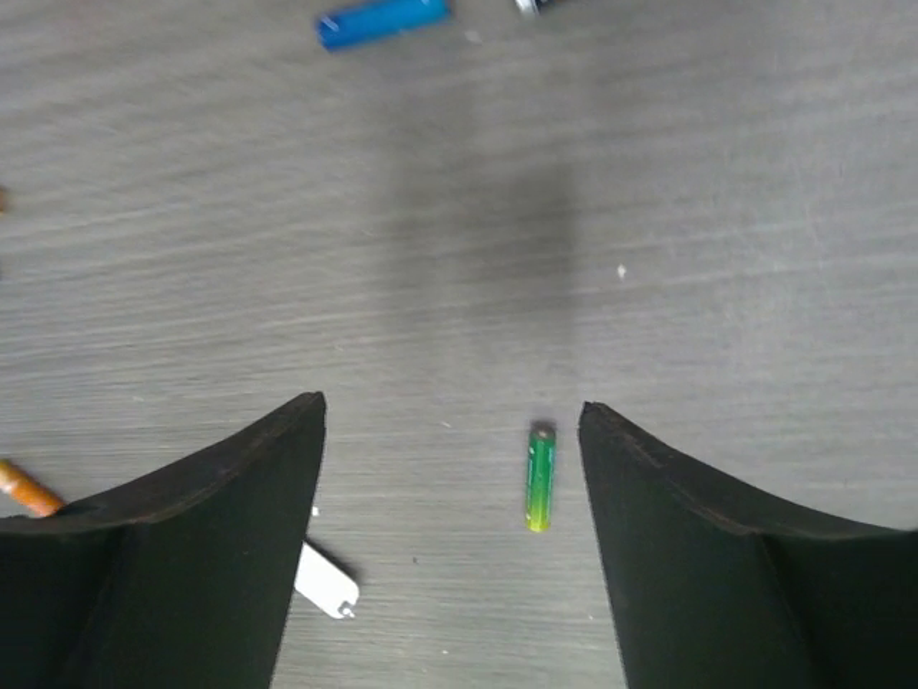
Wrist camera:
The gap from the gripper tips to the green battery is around 3.2 inches.
